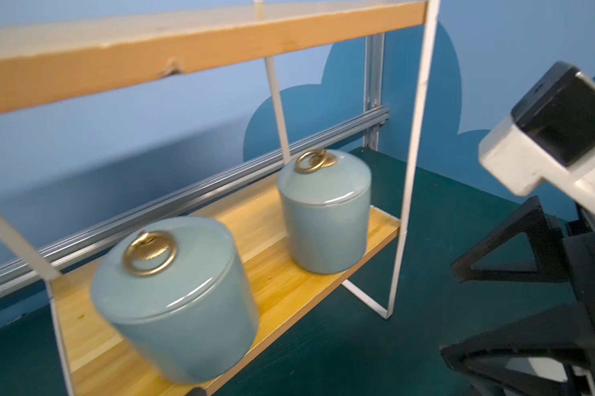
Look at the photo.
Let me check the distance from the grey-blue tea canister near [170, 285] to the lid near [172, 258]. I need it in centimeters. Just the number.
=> 1.3
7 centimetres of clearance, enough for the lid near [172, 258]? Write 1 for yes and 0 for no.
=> 1
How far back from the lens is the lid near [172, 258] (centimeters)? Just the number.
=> 13.6
